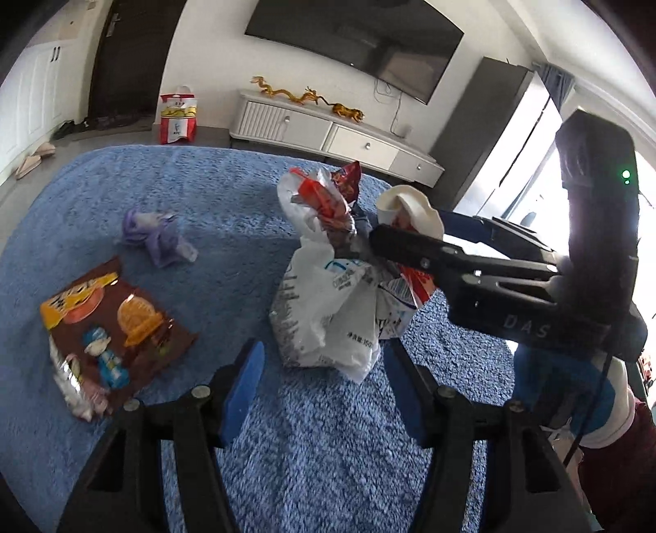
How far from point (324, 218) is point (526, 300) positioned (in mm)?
153

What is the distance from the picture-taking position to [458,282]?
9.3cm

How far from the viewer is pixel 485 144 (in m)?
1.61

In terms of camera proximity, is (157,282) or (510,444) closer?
(510,444)

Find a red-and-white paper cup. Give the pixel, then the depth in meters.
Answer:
[406,209], 0.148 meters

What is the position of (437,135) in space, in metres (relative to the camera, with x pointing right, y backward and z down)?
(1.110, -2.030, -1.387)

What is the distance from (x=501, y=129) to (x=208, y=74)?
2.27m

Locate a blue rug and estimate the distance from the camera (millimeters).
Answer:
[205, 197], 270 millimeters

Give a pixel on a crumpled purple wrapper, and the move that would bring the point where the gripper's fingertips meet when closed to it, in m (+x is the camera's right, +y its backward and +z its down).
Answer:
(156, 234), offset (-0.137, -0.040, -0.069)

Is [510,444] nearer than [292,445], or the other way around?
[510,444]

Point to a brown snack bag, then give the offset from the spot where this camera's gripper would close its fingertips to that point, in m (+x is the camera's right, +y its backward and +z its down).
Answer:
(111, 328), offset (-0.133, 0.018, -0.002)

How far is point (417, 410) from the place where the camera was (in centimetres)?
7.3

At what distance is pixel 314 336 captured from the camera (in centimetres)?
16.3

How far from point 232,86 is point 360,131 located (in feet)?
3.19

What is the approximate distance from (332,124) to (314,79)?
40.6 centimetres

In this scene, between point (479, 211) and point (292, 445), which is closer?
point (292, 445)

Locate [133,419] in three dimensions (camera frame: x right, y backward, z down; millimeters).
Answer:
(-64, -56, 48)

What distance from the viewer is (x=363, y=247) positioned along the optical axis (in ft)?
0.58

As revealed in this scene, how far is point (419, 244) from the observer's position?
12.3 centimetres

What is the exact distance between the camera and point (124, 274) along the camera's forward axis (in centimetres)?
16.4

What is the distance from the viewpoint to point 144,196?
23.1cm

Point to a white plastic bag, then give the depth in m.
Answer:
(328, 304), 0.169 m
